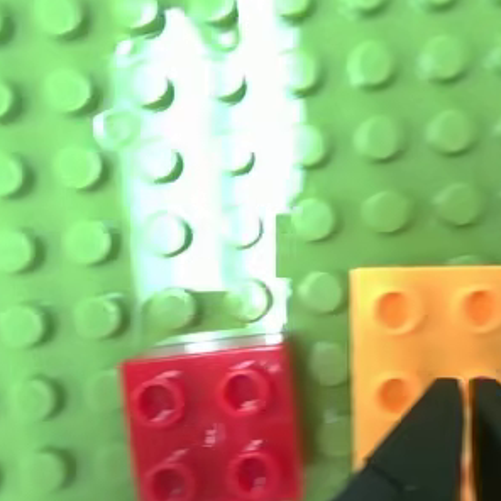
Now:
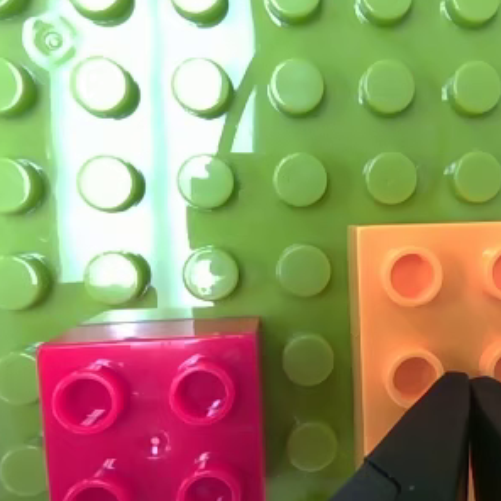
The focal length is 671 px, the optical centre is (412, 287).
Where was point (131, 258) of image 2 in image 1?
[186, 291]
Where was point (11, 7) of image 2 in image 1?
[86, 107]
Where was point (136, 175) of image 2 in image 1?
[186, 226]
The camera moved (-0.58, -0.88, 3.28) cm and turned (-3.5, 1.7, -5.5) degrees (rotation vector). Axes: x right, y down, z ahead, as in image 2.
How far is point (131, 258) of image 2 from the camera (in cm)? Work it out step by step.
Same point in image 1: (186, 291)
Lens distortion: small
Without the rotation = (186, 291) rotated by (3.5, -1.7, 5.5) degrees = (166, 227)
Shift in x = 166 − 131 = 35 px
Pixels from centre = 166 − 412 = -246 px
Depth = (focal length × move right − pixels from centre × move ahead) / shift = (671 × (-0.58) − (-246) × 3.28) / 35 = (-389.18 − (-806.88)) / 35 = 417.7 / 35 = 11.9 cm
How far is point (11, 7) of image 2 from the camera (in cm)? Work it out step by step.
Same point in image 1: (86, 107)
Lens distortion: too large to triangulate
Depth by eye ≈ 10.7 cm
